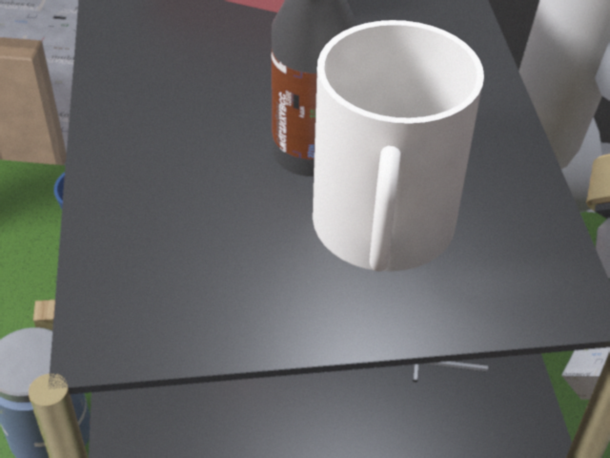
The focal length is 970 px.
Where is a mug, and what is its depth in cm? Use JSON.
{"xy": [407, 148], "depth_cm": 49.5}
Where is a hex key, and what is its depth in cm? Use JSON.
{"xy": [448, 364], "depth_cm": 68.1}
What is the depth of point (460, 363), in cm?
68.1
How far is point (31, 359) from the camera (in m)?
0.868
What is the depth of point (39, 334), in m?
0.887
